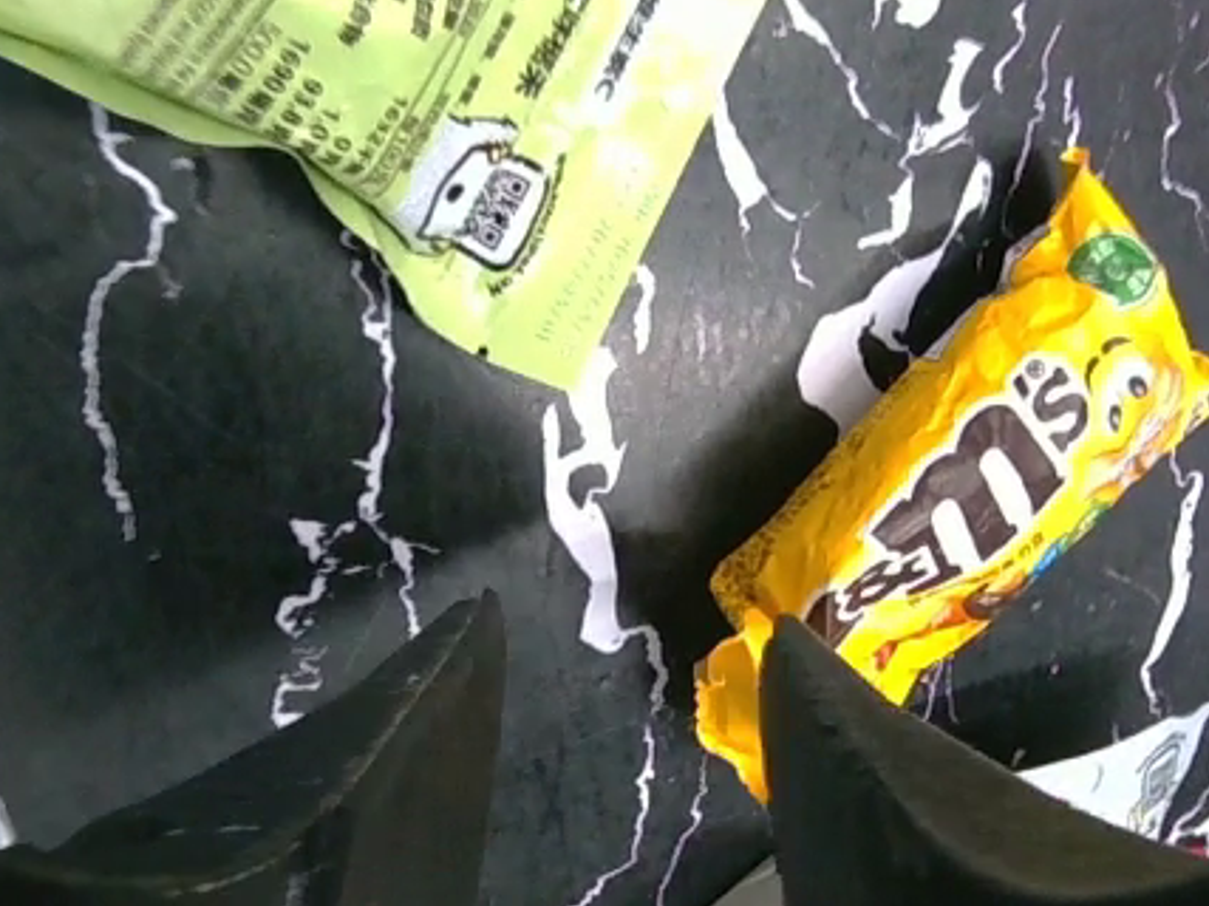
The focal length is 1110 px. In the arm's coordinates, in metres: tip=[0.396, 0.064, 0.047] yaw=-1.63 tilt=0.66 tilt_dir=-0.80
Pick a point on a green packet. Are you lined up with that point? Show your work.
Green packet: at (485, 12)
Going straight down, the gripper lands at: (541, 552)
Error right in the image ≈ -0.013 m
Error up in the image ≈ 0.077 m
Image right, in the arm's axes = (cos(yaw), sin(yaw)) = (cos(-1.63), sin(-1.63)) = (-0.059, -0.998)
Image up, in the arm's axes = (-sin(yaw), cos(yaw)) = (0.998, -0.059)
Move = error right × image right + error up × image up = -0.013 × (-0.059, -0.998) + 0.077 × (0.998, -0.059) = (0.078, 0.008) m
New position = tip + move = (0.396, 0.064) + (0.078, 0.008) = (0.474, 0.072) m
Distance to move = √(0.078² + 0.008²) = 0.078 m
Lined up (within 0.02 m)? 0.078 ≥ 0.02, so no
